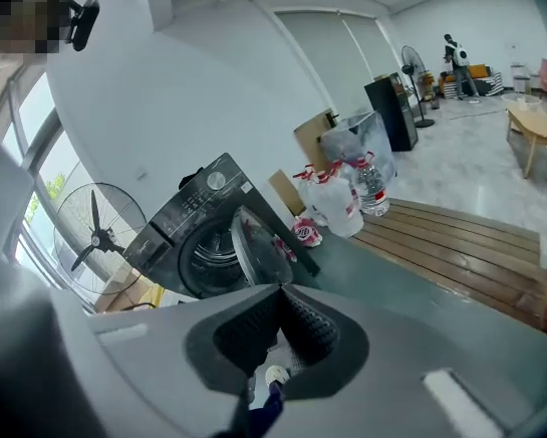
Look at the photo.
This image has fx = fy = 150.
Prompt: When you look at this photo, can you tell me which of the two, the point at [390, 143] or the point at [226, 150], is positioned farther away from the camera that took it?
Response: point at [390, 143]

Prompt: So which is further, the point at [400, 188] or the point at [211, 184]?
Response: point at [400, 188]

Prompt: Is the point at [164, 258] nearer the camera than the point at [382, 218], or is it the reverse?
Response: point at [164, 258]

Prompt: Guess how far the point at [228, 157] is from the lens. Answer in mm. Number only.
Response: 545

Prompt: need distance the point at [400, 188] to the point at [382, 218]
Answer in mm. Number only.
Response: 569

